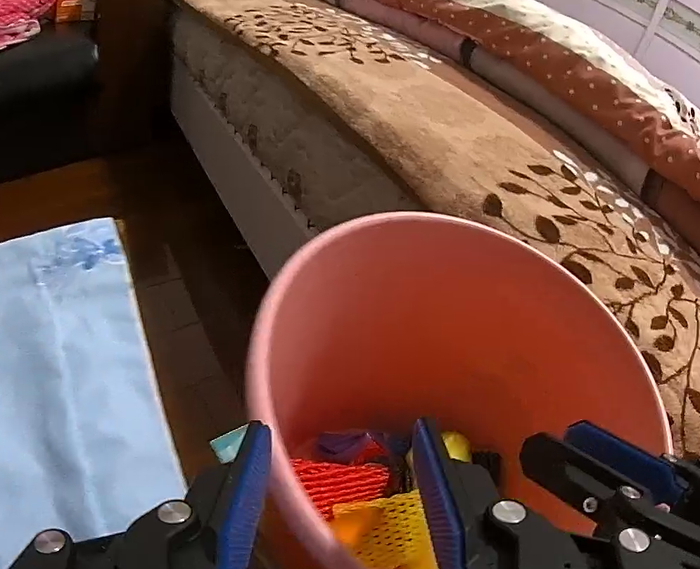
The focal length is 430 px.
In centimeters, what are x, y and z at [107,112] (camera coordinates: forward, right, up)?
(96.0, -63.7, 47.4)

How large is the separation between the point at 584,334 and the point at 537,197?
149 millimetres

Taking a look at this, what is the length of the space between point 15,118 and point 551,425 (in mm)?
1235

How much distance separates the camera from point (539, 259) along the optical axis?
254mm

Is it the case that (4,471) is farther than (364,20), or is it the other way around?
(364,20)

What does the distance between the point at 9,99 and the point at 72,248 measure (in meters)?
0.989

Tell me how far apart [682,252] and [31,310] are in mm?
535

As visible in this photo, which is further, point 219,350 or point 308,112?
point 219,350

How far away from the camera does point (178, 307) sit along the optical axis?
80.3cm

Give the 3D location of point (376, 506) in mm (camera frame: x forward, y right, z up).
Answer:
(273, 19, -154)

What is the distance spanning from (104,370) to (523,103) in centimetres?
57.5

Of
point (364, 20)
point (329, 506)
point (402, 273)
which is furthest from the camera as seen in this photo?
point (364, 20)

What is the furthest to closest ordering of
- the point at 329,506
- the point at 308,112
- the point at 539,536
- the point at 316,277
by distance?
the point at 308,112 → the point at 329,506 → the point at 316,277 → the point at 539,536

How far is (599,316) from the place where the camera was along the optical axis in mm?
237

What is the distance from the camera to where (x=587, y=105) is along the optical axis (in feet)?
1.380

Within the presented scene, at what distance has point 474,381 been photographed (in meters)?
0.309

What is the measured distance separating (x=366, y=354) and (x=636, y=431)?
0.182 m

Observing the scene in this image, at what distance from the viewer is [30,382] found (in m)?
0.152

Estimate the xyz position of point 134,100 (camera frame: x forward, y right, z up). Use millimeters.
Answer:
(988, -571, 506)

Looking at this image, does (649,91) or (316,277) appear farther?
(649,91)

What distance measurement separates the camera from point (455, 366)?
30.7 centimetres

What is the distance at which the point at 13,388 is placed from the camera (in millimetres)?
148

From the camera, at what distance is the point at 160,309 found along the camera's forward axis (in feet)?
2.579
